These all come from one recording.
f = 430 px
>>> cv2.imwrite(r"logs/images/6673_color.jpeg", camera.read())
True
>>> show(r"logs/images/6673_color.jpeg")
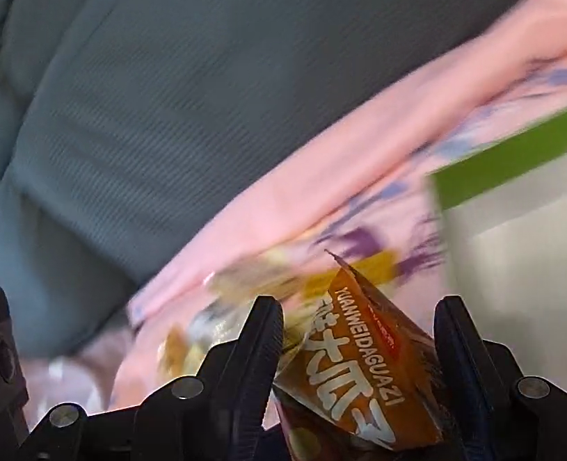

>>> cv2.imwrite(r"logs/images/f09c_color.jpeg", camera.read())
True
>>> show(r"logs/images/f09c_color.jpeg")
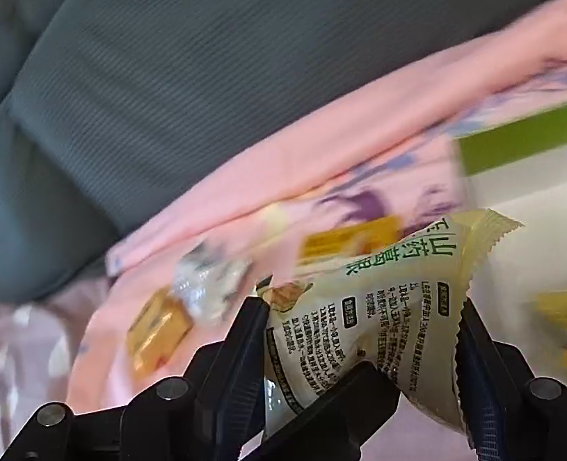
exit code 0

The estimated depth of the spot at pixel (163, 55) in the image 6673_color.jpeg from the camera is 0.407 m.
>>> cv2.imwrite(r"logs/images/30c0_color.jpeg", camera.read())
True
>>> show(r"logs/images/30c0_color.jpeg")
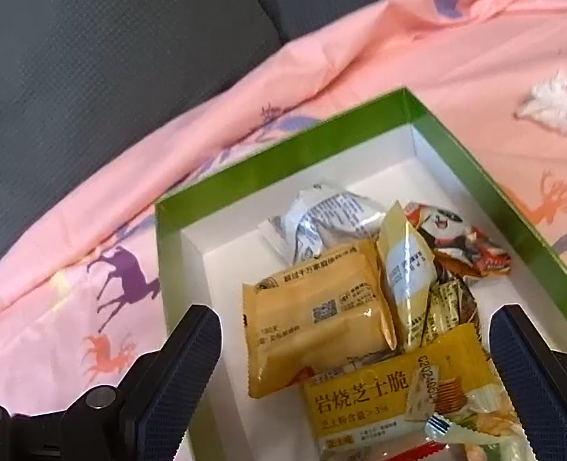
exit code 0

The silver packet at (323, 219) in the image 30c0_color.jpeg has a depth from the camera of 0.268 m.
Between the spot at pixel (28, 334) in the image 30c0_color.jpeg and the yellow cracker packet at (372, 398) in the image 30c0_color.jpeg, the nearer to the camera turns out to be the yellow cracker packet at (372, 398) in the image 30c0_color.jpeg.
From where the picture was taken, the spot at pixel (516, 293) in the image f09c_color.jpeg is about 0.227 m away.
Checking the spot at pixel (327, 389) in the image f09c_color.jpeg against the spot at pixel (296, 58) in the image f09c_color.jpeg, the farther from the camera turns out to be the spot at pixel (296, 58) in the image f09c_color.jpeg.
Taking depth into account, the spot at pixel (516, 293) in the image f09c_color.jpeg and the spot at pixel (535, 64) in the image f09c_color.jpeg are 0.213 m apart.
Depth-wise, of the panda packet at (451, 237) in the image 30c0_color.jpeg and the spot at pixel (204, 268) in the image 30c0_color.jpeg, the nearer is the panda packet at (451, 237) in the image 30c0_color.jpeg.
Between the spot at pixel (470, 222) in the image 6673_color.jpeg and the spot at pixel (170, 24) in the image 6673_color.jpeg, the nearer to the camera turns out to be the spot at pixel (470, 222) in the image 6673_color.jpeg.
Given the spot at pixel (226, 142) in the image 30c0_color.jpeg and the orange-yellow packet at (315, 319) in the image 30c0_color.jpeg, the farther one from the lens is the spot at pixel (226, 142) in the image 30c0_color.jpeg.
